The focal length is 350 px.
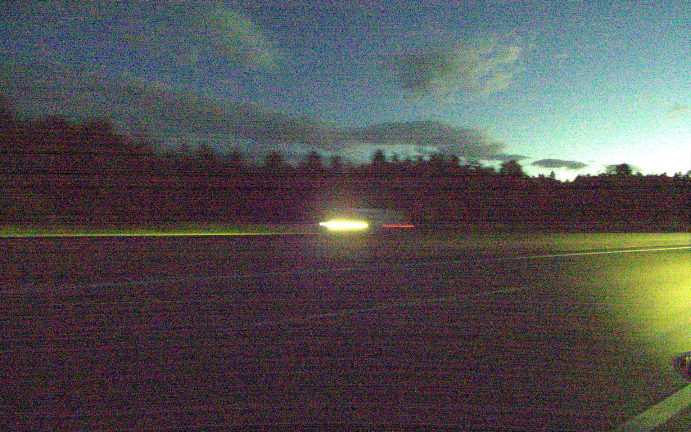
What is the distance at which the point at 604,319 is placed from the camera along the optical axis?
5.33 m

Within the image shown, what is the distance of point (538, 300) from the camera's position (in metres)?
6.48

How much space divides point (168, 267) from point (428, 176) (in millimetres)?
55915

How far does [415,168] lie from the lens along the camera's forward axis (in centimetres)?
7003

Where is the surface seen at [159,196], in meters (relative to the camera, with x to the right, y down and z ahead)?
(-24.58, -2.82, 46.14)

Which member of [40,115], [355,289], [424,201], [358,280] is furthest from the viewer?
[424,201]

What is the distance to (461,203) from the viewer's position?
2415 inches

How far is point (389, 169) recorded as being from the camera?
62476mm

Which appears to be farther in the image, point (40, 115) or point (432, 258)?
point (40, 115)

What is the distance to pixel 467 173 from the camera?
6676 cm

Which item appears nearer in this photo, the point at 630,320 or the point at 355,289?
the point at 630,320

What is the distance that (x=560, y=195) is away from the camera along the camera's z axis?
73.6 metres

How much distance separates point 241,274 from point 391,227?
18896 mm

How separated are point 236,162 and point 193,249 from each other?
54.9 metres

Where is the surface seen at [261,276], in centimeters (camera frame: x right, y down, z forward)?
(-198, 127, 807)

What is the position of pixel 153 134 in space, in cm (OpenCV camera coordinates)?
(-2582, -1065, 4693)

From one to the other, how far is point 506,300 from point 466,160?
70320 millimetres

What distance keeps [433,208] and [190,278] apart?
47251mm

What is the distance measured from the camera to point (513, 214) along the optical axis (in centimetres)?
6252

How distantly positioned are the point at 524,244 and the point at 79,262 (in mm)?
15928

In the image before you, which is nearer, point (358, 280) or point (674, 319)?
point (674, 319)

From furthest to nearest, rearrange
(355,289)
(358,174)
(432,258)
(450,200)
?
1. (358,174)
2. (450,200)
3. (432,258)
4. (355,289)

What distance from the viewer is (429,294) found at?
21.9 ft
